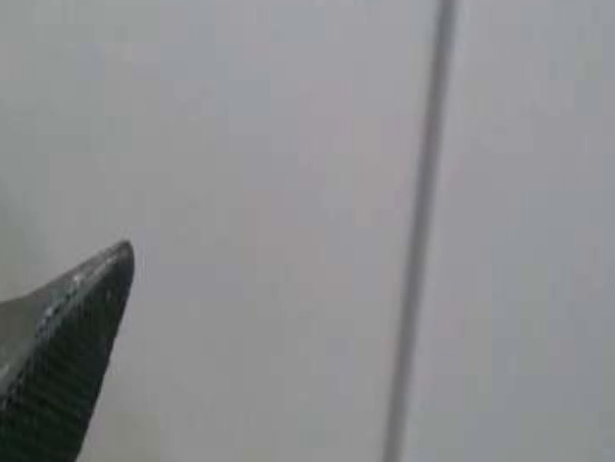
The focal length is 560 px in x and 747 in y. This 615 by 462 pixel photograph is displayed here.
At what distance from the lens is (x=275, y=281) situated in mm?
610

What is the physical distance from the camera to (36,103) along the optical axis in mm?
598

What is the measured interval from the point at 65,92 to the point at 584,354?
57.8 cm

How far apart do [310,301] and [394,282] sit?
0.092 metres

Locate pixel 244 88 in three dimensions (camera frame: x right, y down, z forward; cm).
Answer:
(-6.2, -10.6, 56.1)

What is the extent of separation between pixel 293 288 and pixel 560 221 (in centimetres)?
27.7

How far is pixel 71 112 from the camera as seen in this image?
595 mm

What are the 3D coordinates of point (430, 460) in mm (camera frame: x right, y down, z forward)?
(141, 197, 641)

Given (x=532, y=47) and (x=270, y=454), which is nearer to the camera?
(x=532, y=47)

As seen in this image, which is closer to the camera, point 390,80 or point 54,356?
point 54,356

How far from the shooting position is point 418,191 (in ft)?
1.842

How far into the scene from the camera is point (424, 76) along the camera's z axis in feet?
1.746

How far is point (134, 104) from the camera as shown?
0.582 metres

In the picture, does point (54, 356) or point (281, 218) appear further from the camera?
point (281, 218)

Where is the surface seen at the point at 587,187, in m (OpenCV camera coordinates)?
(0.272, -0.032, 0.535)

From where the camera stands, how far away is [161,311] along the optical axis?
64.0cm

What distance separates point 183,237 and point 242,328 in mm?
99

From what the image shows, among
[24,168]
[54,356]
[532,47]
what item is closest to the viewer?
[54,356]

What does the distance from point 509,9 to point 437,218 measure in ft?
0.532

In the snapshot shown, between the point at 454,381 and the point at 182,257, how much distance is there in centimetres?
31.3

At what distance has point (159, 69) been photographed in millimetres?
569

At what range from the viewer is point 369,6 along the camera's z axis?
1.716 ft

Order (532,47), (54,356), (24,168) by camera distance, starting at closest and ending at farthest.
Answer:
(54,356)
(532,47)
(24,168)
